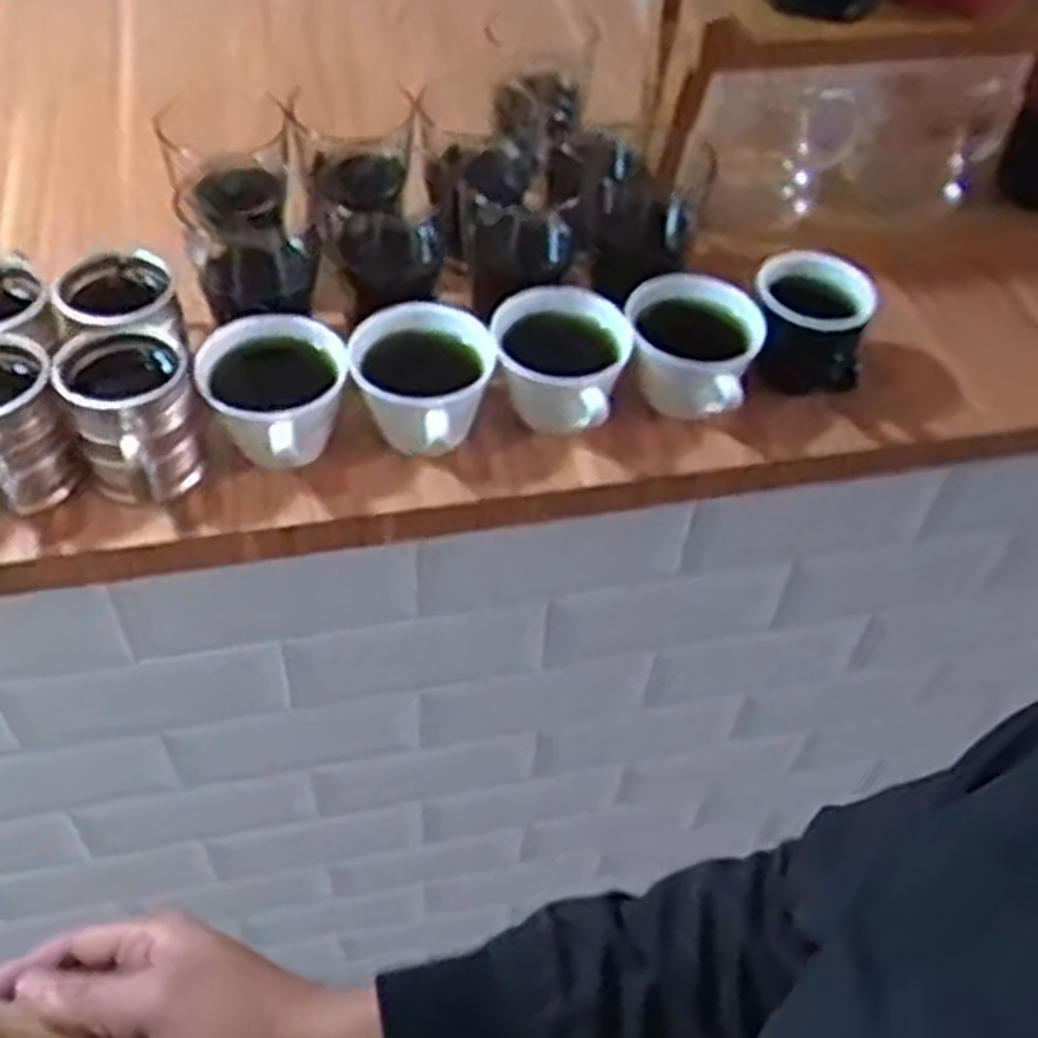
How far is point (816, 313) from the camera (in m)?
0.733
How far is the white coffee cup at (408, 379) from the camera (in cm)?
72.3
